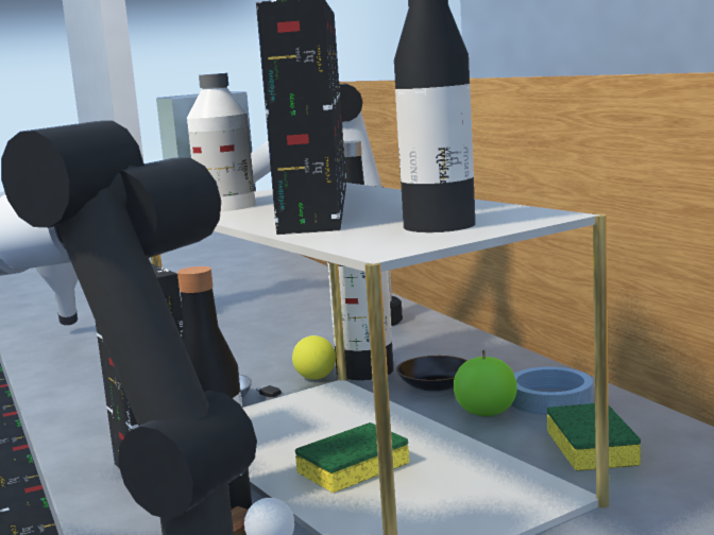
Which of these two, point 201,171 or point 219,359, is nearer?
point 201,171

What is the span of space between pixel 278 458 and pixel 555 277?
0.715 metres

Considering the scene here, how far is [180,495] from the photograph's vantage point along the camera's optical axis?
586 mm

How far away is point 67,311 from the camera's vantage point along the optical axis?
1461 millimetres

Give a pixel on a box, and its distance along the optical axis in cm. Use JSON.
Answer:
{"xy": [303, 114], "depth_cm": 76.9}

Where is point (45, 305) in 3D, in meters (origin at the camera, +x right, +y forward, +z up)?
(-0.578, 1.701, -0.070)

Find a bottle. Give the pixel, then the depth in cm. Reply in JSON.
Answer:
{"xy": [222, 141], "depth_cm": 92.6}

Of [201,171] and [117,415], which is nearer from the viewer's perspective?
[201,171]

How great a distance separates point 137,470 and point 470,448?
17.30 inches

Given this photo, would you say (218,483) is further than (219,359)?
No

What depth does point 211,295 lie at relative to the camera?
0.822 meters

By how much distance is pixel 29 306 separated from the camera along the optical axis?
5.581 feet

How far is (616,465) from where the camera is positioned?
904 mm

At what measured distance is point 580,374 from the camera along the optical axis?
109.5 centimetres

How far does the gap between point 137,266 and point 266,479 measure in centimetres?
37.5

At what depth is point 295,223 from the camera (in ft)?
2.590

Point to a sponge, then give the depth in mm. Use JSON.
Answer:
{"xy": [346, 458], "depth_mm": 885}

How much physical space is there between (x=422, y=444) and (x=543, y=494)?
16.0 cm

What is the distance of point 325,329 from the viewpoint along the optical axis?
1426mm

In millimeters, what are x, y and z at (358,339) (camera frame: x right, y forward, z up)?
(2, 1180, -91)
